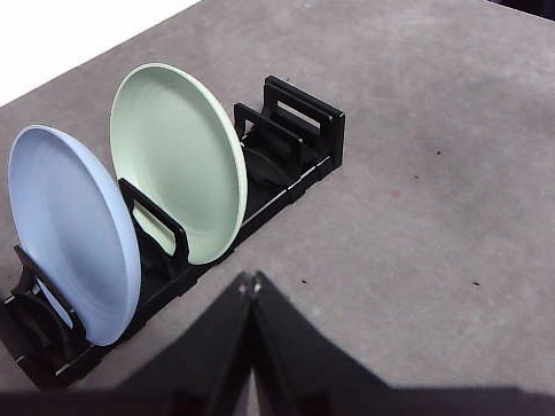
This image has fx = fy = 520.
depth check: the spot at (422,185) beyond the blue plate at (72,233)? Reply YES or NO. YES
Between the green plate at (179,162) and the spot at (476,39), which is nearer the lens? the green plate at (179,162)
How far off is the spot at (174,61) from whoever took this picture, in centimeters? 78.8 cm
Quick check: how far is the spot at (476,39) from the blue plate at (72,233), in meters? 0.642 m
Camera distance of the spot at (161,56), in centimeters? 79.6 cm
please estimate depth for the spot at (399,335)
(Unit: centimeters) 48.2 cm
